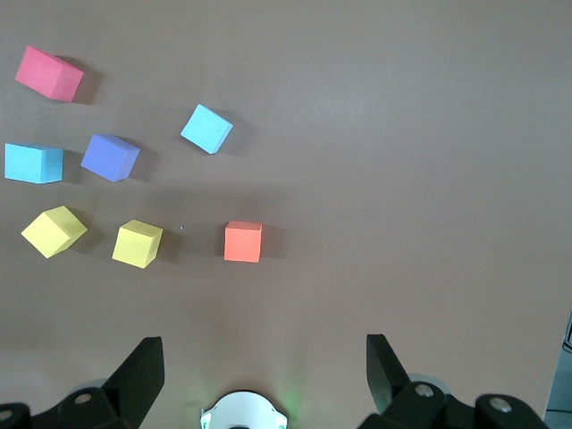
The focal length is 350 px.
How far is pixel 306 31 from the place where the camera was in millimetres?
598

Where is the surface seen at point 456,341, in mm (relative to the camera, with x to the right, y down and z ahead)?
(360, 270, 735)

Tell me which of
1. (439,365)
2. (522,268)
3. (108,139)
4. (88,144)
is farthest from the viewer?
(439,365)

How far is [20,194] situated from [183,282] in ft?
1.152

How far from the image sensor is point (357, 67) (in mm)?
612

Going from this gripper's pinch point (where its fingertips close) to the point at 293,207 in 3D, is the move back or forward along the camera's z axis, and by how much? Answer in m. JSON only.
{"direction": "forward", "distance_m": 0.503}

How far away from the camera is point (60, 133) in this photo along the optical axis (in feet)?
2.066

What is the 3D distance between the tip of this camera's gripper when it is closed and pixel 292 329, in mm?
587

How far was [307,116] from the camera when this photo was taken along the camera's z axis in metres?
0.630

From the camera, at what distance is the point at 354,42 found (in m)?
0.603

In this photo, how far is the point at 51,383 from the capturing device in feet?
2.430

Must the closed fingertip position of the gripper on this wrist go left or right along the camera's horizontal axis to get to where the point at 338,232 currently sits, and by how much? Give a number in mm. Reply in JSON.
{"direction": "right", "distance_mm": 109}

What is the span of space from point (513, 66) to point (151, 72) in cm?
64.7

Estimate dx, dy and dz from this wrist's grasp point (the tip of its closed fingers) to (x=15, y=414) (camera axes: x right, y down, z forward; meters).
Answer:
(-0.065, -0.005, -0.068)

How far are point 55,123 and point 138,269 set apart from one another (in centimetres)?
30.9

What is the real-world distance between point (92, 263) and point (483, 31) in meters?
0.849

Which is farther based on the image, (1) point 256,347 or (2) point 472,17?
(1) point 256,347

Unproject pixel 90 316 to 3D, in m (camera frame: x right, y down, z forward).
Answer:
(-0.408, 0.209, 0.709)

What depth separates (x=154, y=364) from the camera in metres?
0.141

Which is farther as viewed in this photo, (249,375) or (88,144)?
(249,375)

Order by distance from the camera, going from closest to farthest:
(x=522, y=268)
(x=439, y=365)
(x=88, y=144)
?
(x=88, y=144) < (x=522, y=268) < (x=439, y=365)

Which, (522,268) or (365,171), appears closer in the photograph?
(365,171)

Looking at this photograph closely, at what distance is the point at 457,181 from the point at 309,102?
0.320 metres

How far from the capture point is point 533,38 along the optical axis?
606mm

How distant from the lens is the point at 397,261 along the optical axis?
2.274 feet

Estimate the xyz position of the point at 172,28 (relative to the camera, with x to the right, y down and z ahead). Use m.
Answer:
(-0.199, -0.325, 0.593)

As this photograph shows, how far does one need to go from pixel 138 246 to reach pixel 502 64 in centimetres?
72.9
